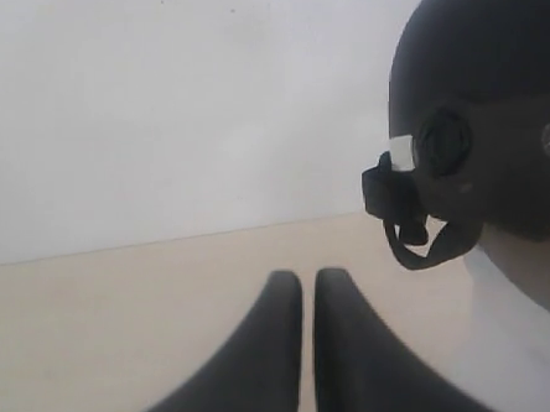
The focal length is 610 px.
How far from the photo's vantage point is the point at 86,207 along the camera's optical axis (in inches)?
29.23

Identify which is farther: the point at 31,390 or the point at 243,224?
the point at 243,224

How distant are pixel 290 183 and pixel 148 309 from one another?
0.242m

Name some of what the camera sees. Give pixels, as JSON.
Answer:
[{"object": "helmet", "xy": [548, 27]}]

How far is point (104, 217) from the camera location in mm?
753

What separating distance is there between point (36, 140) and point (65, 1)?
6.17 inches

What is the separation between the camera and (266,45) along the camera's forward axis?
697mm

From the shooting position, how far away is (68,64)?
662 mm

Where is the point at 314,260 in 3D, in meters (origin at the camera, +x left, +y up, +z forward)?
(-0.047, -0.065, 0.731)

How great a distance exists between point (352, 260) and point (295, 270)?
71 mm

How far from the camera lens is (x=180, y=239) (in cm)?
78.5

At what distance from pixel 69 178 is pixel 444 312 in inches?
17.52

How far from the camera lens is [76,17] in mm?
642

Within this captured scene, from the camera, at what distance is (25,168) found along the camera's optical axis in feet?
2.313

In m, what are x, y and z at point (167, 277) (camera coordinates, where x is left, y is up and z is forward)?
(0.122, -0.082, 0.712)

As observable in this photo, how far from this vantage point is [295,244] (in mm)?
767
